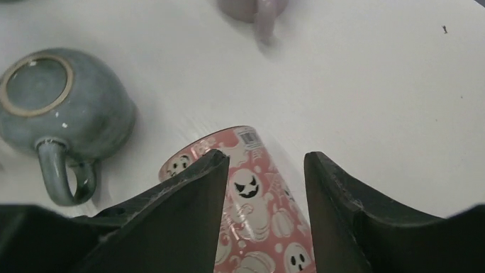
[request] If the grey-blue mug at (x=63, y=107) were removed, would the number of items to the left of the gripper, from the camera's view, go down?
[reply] yes
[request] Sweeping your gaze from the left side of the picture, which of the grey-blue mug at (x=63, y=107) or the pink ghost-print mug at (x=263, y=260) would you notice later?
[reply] the pink ghost-print mug
